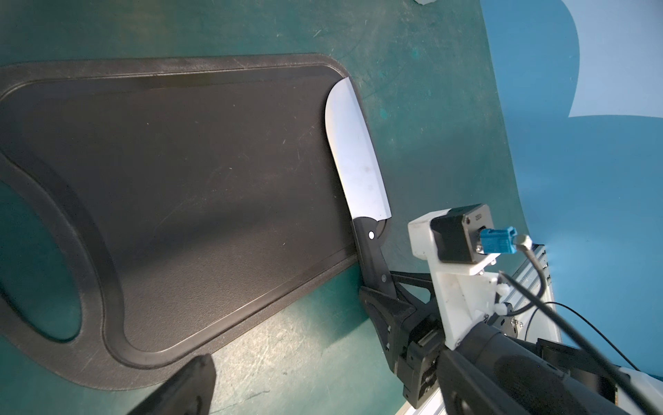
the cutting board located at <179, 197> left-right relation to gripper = Left
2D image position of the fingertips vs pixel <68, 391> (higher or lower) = Higher
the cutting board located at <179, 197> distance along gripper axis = 10.0 cm
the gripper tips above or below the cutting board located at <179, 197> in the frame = Below
